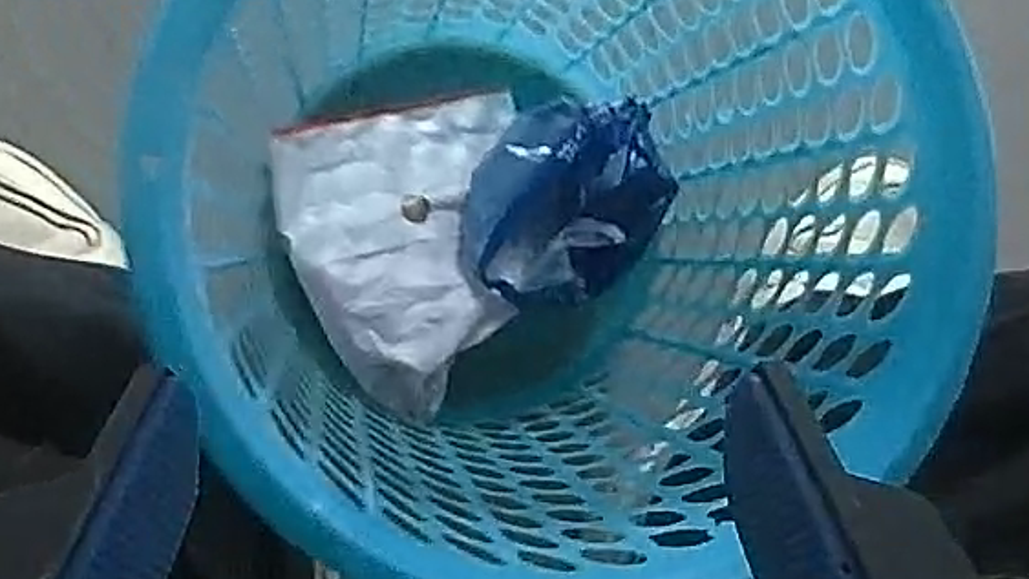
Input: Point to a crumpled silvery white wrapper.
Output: (381, 236)
